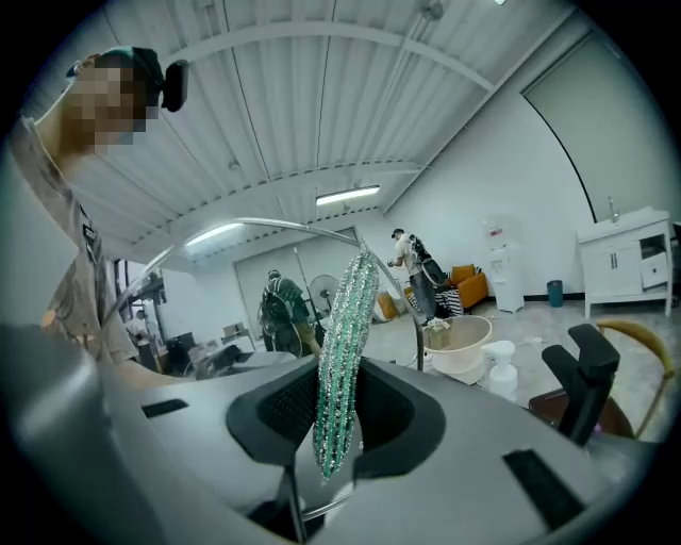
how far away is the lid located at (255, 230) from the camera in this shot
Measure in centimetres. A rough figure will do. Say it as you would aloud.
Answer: Three hundred thirty-nine centimetres.
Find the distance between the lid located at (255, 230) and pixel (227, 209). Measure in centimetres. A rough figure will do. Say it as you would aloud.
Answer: One hundred twenty-seven centimetres.
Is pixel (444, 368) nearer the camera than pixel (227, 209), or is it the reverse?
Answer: Pixel (444, 368).
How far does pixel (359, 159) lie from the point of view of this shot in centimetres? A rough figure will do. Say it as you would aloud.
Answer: Two hundred twenty-four centimetres.
